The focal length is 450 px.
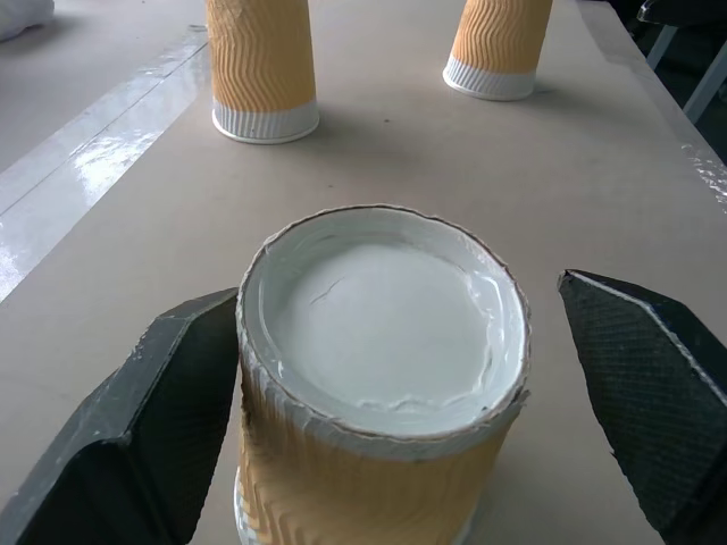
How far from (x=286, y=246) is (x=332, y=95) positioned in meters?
0.253

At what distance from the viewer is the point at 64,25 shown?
1.172ft

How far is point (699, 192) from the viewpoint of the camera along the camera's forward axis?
0.846 feet

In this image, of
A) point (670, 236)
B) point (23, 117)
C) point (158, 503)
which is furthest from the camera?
point (23, 117)

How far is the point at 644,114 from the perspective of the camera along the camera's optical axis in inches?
12.87

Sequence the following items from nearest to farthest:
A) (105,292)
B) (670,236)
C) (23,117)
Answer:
(105,292) → (670,236) → (23,117)

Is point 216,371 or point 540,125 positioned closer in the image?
point 216,371

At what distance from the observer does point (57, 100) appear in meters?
0.281

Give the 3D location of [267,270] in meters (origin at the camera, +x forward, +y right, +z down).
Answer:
(0.079, -0.017, 0.000)

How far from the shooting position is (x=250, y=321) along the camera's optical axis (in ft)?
0.235

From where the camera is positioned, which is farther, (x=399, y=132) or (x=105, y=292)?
(x=399, y=132)

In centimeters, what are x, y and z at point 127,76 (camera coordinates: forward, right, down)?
(30.9, -16.2, -13.6)

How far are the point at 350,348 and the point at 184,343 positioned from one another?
26 mm

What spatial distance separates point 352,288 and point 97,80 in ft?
1.027

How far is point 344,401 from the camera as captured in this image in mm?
64

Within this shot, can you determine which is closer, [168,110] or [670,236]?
[670,236]

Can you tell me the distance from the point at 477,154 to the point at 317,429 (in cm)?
23.8

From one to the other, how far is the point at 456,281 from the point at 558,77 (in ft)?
1.134

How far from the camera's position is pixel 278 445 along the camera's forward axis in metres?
0.072

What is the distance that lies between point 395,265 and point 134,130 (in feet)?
0.782

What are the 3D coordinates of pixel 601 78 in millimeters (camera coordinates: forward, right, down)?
(368, 195, -160)

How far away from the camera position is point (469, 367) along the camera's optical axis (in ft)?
0.243

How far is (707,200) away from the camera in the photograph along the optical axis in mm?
253
